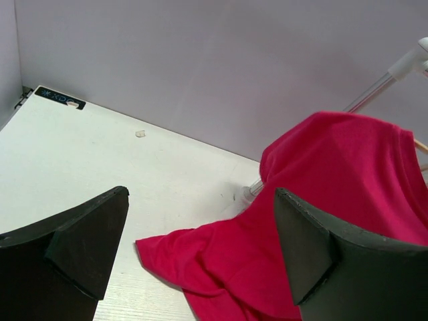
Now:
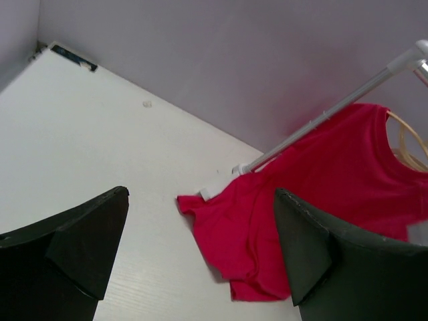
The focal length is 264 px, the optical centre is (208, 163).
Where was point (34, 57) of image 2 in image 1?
[20, 104]
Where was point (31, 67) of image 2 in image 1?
[16, 115]
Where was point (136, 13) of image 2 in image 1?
[116, 46]
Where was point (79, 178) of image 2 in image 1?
hidden
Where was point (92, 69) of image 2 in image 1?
[80, 107]
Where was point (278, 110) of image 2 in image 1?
[278, 121]
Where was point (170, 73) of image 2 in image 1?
[160, 99]
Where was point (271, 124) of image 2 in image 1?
[273, 137]
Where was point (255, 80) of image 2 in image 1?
[249, 95]
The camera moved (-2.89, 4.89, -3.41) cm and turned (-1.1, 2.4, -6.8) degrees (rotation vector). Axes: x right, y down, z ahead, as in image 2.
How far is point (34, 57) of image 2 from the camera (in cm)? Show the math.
Same point in image 1: (20, 104)
Lens distortion: small
Without the rotation = (20, 104) rotated by (1.1, -2.4, 6.8) degrees = (11, 73)
Shift in x = 11 - 34 = -23 px
Pixels from centre = 11 - 208 = -197 px
Depth = (focal length * move right - pixels from centre * move ahead) / shift = (264 * (-2.89) - (-197) * (-3.41)) / (-23) = (-762.96 - 671.77) / (-23) = -1434.73 / (-23) = 62.4 cm
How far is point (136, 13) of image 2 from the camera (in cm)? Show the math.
Same point in image 1: (116, 46)
Lens distortion: small
Without the rotation = (116, 46) rotated by (1.1, -2.4, 6.8) degrees = (118, 27)
Shift in x = 118 - 136 = -18 px
Pixels from centre = 118 - 208 = -90 px
Depth = (focal length * move right - pixels from centre * move ahead) / shift = (264 * (-2.89) - (-90) * (-3.41)) / (-18) = (-762.96 - 306.9) / (-18) = -1069.86 / (-18) = 59.4 cm
